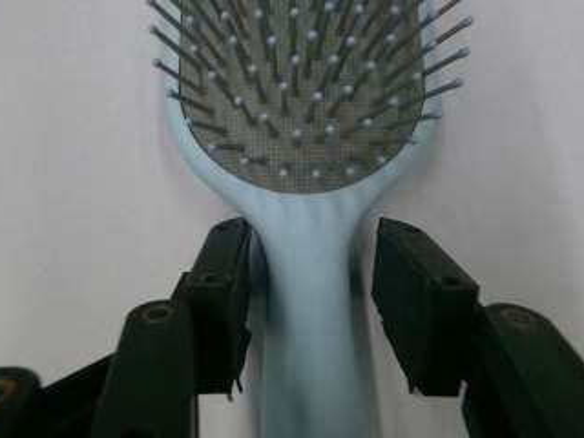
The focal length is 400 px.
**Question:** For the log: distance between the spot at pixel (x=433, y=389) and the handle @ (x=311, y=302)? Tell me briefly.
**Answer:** 2.7 cm

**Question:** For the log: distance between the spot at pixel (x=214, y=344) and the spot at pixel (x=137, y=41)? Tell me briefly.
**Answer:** 10.0 cm

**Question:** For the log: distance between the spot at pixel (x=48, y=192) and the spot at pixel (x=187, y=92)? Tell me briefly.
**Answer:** 5.9 cm

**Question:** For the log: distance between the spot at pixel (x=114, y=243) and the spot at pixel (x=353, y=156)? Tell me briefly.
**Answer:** 7.3 cm

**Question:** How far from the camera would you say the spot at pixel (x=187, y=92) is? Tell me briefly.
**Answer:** It's roughly 8.8 cm from the lens.

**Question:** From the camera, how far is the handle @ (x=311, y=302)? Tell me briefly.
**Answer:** It's roughly 8.2 cm from the lens.

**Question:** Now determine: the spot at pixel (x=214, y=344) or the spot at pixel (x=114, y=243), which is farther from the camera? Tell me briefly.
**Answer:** The spot at pixel (x=114, y=243).

